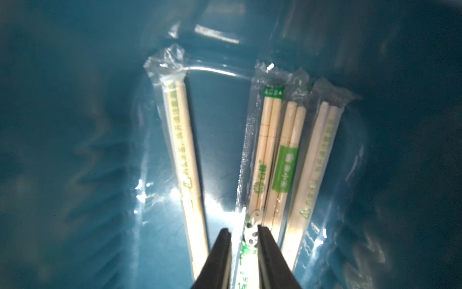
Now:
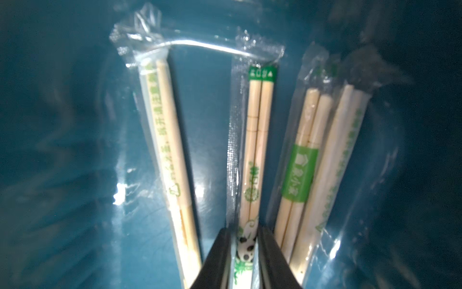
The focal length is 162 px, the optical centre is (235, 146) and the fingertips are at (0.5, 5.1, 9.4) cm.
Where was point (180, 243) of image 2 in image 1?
[190, 229]
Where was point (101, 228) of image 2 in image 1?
[126, 215]
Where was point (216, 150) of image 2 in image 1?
[222, 151]
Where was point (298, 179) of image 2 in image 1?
[287, 174]
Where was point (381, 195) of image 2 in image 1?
[354, 186]
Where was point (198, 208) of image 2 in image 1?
[206, 200]
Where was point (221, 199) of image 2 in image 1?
[226, 192]
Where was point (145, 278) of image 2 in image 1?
[159, 262]
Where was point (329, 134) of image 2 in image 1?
[311, 138]
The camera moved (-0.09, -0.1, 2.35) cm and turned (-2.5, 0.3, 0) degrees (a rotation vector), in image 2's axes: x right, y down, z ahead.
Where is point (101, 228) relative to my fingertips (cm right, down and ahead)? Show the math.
In image 1: (126, 215)
Lens distortion: small
Without the rotation = (126, 215) rotated by (2.5, -0.3, 0) degrees = (127, 207)
Parallax in x = 127 - 101 = 26 px
Pixels from centre = 127 - 235 = -108 px
Depth = (focal length × move right - pixels from centre × move ahead) / parallax = (162 × (-0.09) - (-108) × 2.35) / 26 = (-14.58 - (-253.8)) / 26 = 239.22 / 26 = 9.2 cm
Right of the camera ≈ -7.6 cm
Down from the camera ≈ 4.3 cm
From the fingertips = (right, down, depth) - fingertips = (-7.6, 4.3, 9.2) - (0.5, 5.1, 9.4) = (-8.1, -0.8, -0.2) cm
Between the fingers? no
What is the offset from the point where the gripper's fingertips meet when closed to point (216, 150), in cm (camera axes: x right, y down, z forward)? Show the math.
In image 1: (222, 151)
Lens distortion: small
Without the rotation = (222, 151) rotated by (2.5, -0.3, 0) degrees = (221, 144)
Parallax in y = 144 - 150 = -6 px, too small to triangulate
Estimated depth ≈ 8.5 cm
Right of the camera = (x - centre x) × depth / focal length = (216 - 235) × 8.5 / 162 = -1.0 cm
Down from the camera = (y - centre y) × depth / focal length = (150 - 146) × 8.5 / 162 = 0.2 cm
From the fingertips = (right, down, depth) - fingertips = (-1.0, 0.2, 8.5) - (0.5, 5.1, 9.4) = (-1.5, -4.9, -0.9) cm
Between the fingers? no
